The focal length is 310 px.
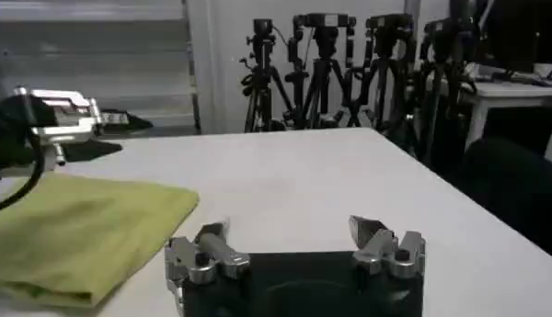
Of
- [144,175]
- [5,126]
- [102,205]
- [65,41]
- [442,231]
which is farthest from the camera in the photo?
[65,41]

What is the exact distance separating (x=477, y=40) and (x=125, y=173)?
1312 mm

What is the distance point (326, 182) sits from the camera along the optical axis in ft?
1.55

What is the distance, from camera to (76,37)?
4.370 ft

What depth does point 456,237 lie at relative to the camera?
335 mm

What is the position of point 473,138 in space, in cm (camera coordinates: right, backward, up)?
(86.6, -130.1, 8.9)

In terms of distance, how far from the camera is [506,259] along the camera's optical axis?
29.9cm

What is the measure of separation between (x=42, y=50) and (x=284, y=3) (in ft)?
3.67

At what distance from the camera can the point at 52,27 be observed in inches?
51.55

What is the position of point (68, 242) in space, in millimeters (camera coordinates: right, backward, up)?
(-227, -337, -92)

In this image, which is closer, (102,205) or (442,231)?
(442,231)

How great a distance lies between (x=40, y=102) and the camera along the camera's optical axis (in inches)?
9.76

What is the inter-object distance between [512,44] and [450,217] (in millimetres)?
1321

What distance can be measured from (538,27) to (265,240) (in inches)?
56.14

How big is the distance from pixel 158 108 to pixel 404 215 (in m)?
1.09

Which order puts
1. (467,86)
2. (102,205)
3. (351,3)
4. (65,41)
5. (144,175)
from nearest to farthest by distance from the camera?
(102,205) → (144,175) → (467,86) → (65,41) → (351,3)

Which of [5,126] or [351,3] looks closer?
[5,126]

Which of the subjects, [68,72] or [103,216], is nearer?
[103,216]

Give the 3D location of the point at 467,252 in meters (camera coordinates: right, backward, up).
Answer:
(0.202, -0.311, -0.099)

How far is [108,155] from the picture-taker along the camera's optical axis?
0.60 meters

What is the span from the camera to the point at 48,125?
0.814 feet

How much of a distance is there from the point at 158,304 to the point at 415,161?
46.3 centimetres

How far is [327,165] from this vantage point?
531 millimetres
